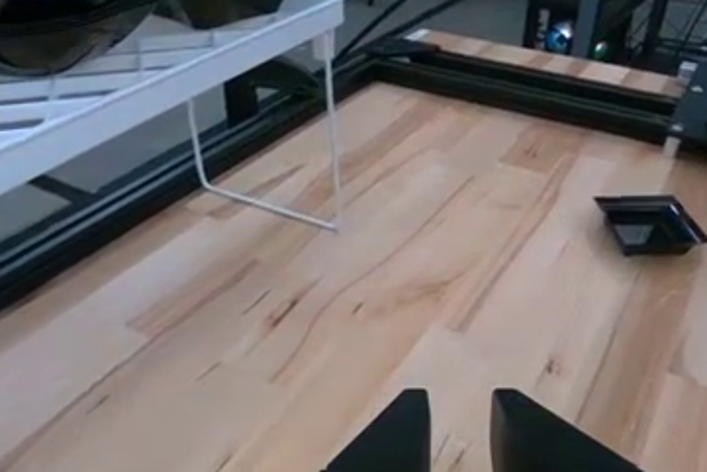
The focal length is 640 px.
From the image, the width of the square mini plate at 651,224 is estimated at 61 millimeters.
From where the picture was taken, the square mini plate at 651,224 is about 445 millimeters away.
